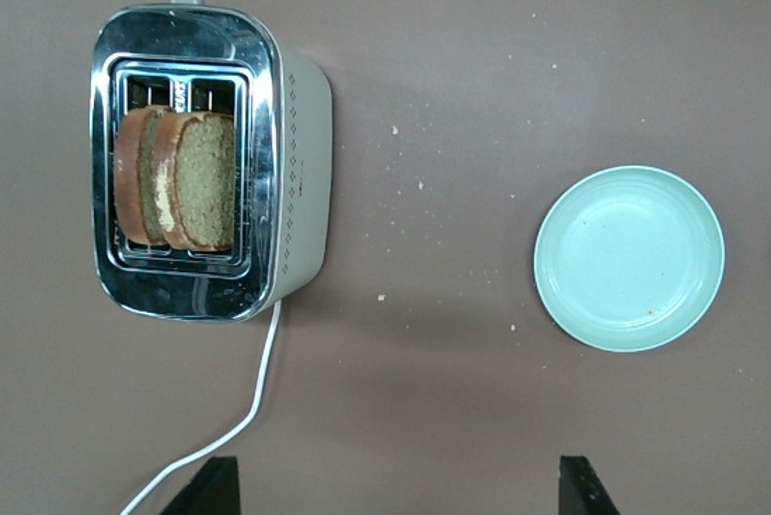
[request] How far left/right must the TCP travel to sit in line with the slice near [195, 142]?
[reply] Left 17 centimeters.
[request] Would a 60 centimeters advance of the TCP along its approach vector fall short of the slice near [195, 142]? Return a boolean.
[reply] False
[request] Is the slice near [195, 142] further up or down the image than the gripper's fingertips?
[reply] Up.
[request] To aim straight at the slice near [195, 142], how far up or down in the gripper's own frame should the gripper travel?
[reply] Up 13 centimeters.
